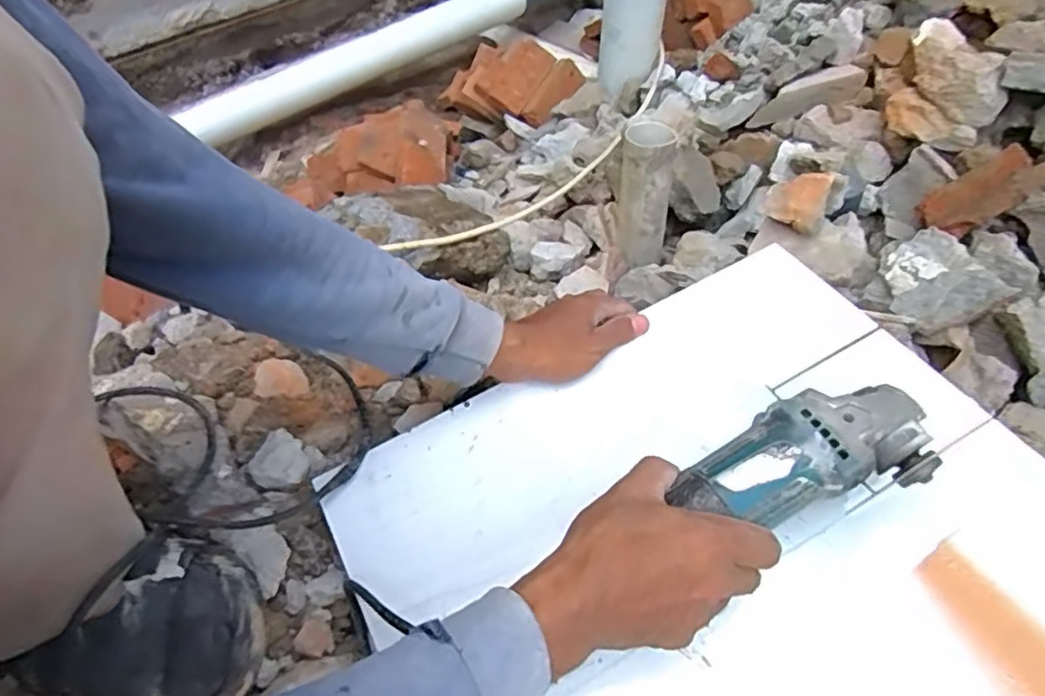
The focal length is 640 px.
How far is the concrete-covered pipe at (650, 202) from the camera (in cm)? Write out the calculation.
Edges: (651, 118), (629, 269)
Real size ~ 19.3 cm
Size in the image = sqrt((651 - 629)**2 + (269 - 118)**2) = 153 px
Depth = focal length * real size / size in the image = 640 * 19.3 / 153 = 80.7 cm
